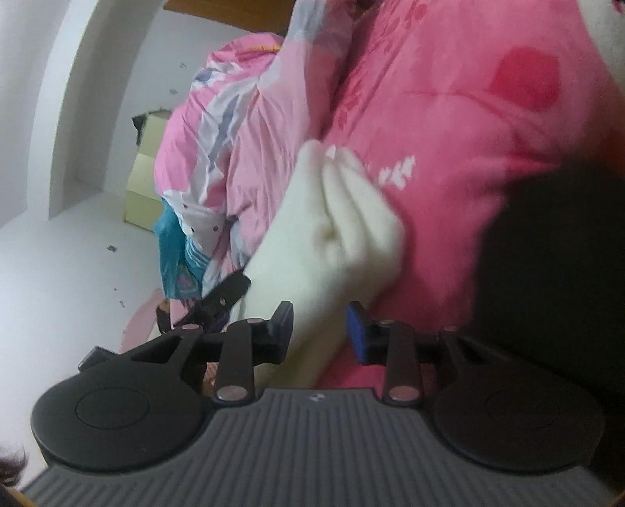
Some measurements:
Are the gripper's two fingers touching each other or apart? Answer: Apart
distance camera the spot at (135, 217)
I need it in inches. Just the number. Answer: 96
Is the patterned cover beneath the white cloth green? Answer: No, the cover is pink.
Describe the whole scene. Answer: A dark gripper with two fingers reaches toward a soft white cloth lying on a pink patterned cover. More colourful fabric in pink, white and blue is bunched up behind it. A pale wall and floor are visible on the left, and the view is tilted.
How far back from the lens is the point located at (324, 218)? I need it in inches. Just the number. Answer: 8
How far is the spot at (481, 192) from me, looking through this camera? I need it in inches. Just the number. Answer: 5
